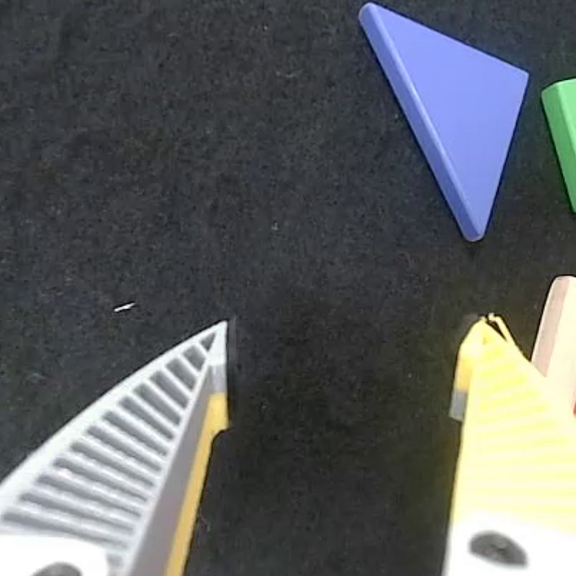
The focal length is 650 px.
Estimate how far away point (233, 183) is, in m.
0.16
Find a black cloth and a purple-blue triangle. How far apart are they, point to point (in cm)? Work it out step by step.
Black cloth: at (92, 112), depth ≈ 15.4 cm
Purple-blue triangle: at (458, 93), depth ≈ 16.9 cm
Gap in the image plane ≈ 9.1 cm
Depth gap = 16.9 − 15.4 = 1.5 cm
Straight-line distance = √(gap in the image plane² + depth gap²) = √(9.1² + 1.5²) = 9.2 cm
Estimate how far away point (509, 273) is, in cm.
17.0
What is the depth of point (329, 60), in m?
0.17
